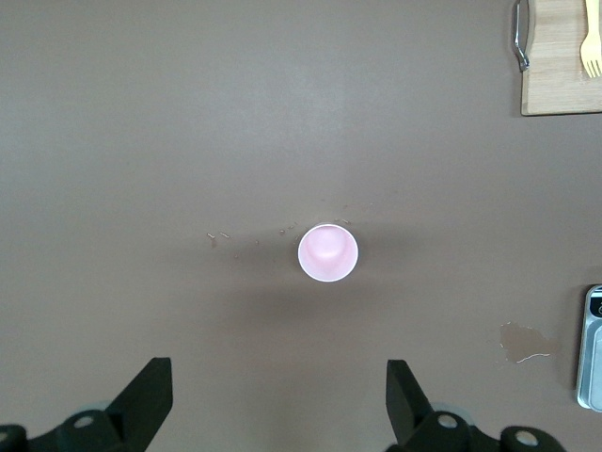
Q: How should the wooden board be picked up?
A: Keep it level so the fork doesn't slide off.
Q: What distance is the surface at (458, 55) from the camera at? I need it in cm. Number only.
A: 50.0
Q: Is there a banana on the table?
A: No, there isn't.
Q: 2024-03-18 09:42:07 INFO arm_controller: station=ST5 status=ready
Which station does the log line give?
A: ST5
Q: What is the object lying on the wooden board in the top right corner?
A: It is a pale yellow fork.
